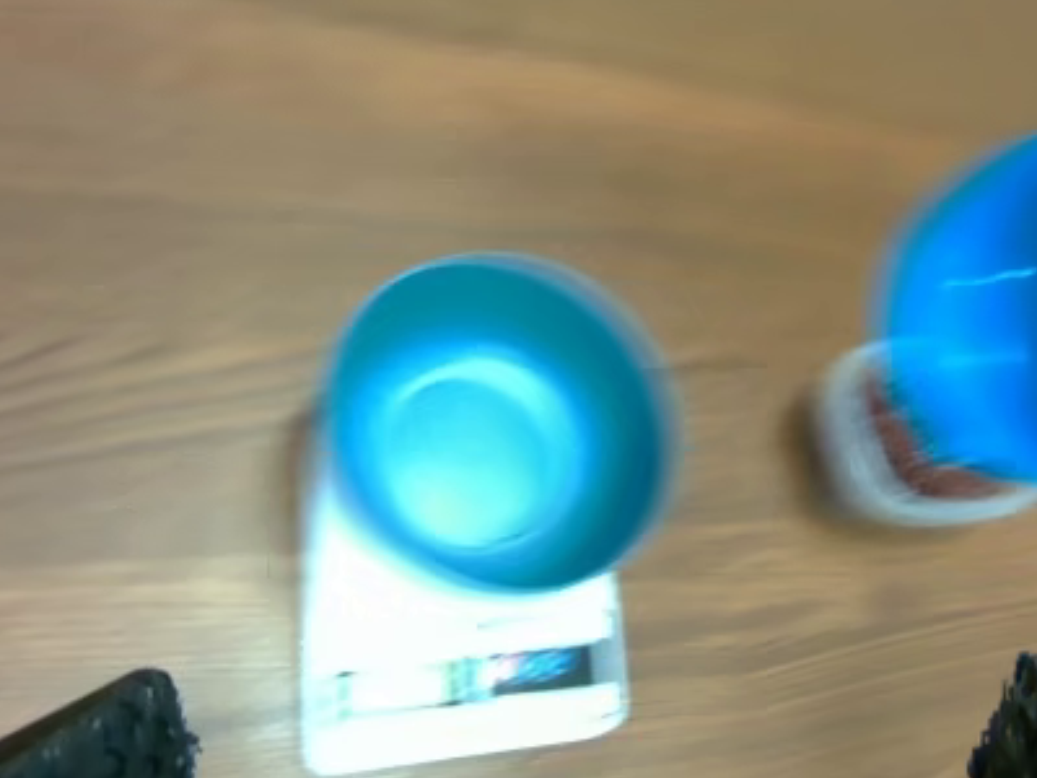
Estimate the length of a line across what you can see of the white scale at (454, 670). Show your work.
Real size ≈ 16.3 cm
Opposite edges: (302, 623), (620, 623)
Apparent size = 620 − 302 = 318 px
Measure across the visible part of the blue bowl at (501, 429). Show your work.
Real size ≈ 16.7 cm
Opposite edges: (364, 306), (637, 541)
Apparent size = √((637 − 364)² + (541 − 306)²) = 360 px
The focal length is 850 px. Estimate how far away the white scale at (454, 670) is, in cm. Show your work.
Distance from the camera = focal length × real size ÷ apparent size = 850 × 16.3 ÷ 318 = 43.6 cm
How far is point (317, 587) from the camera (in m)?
0.404
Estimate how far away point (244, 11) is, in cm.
54.1
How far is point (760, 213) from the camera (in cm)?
65.2
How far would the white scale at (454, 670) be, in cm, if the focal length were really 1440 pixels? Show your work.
Distance from the camera = focal length × real size ÷ apparent size = 1440 × 16.3 ÷ 318 = 73.8 cm
